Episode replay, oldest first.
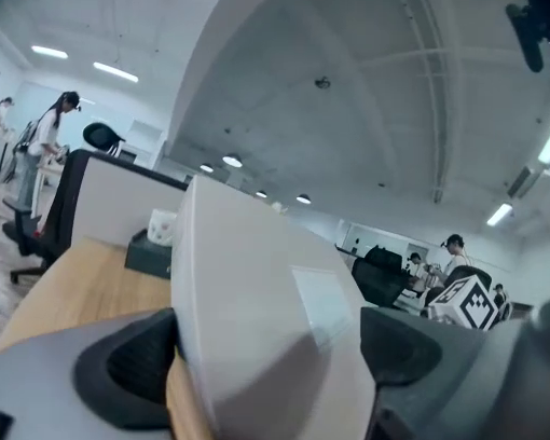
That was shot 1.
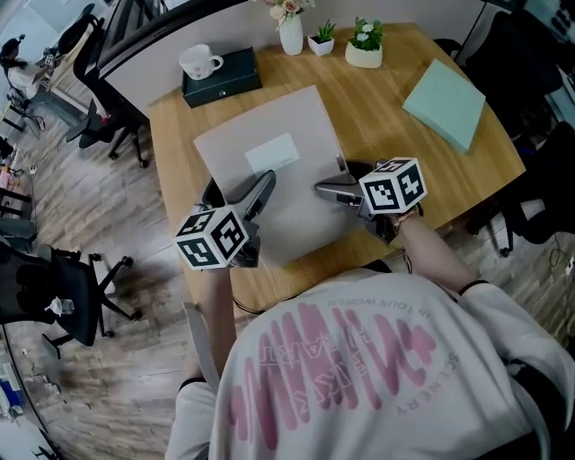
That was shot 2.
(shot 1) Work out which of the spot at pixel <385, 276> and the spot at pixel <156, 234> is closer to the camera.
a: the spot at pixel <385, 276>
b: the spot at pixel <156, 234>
b

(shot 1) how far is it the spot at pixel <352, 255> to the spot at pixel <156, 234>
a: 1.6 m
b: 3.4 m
a

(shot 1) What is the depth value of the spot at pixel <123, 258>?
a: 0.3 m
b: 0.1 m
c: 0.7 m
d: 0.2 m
a

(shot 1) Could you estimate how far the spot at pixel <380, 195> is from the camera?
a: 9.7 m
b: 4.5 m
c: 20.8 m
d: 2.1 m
b

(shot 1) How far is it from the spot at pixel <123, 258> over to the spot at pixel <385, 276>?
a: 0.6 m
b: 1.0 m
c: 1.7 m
c

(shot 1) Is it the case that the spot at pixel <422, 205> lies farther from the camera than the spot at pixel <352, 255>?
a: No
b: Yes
b

